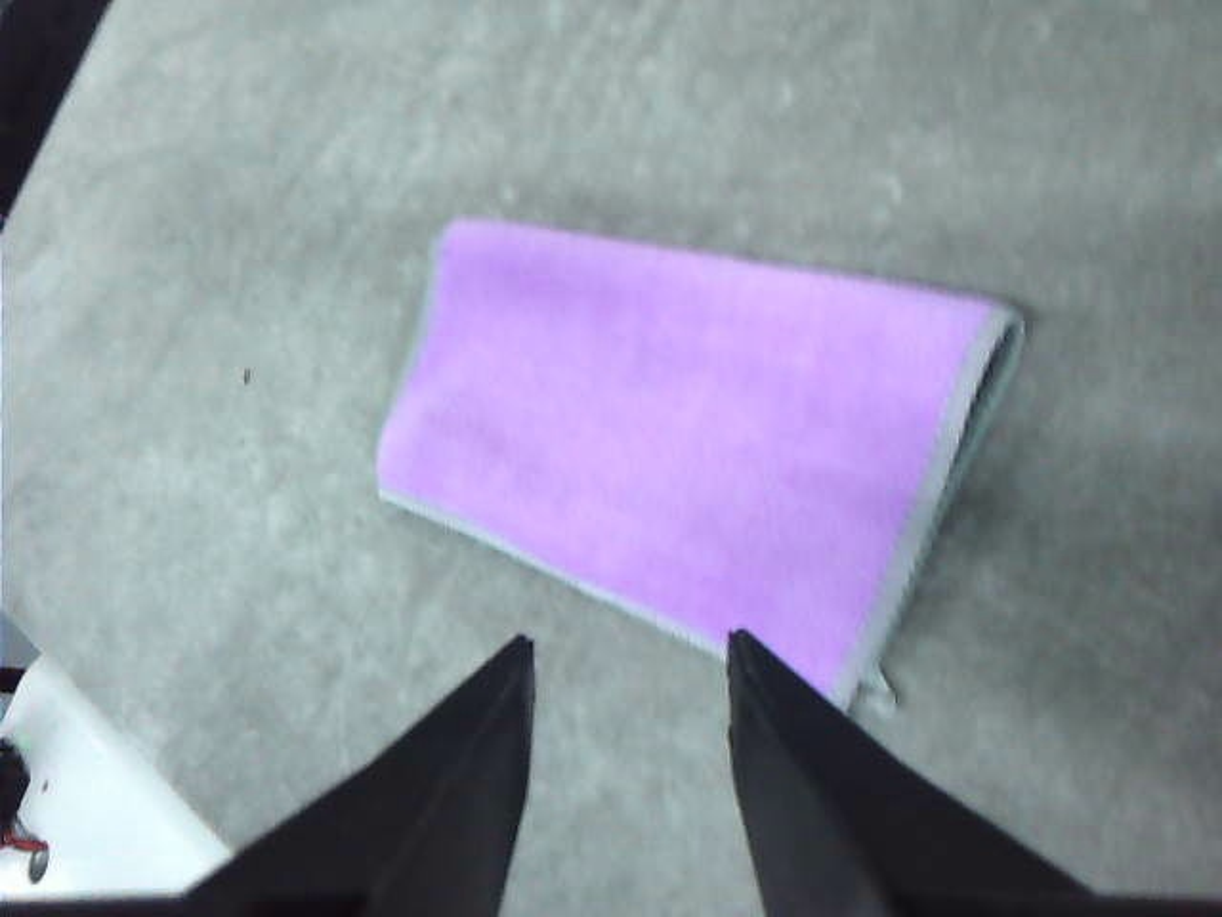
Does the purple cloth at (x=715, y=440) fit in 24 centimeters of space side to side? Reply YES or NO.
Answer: YES
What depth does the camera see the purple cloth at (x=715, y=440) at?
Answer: 11.0 inches
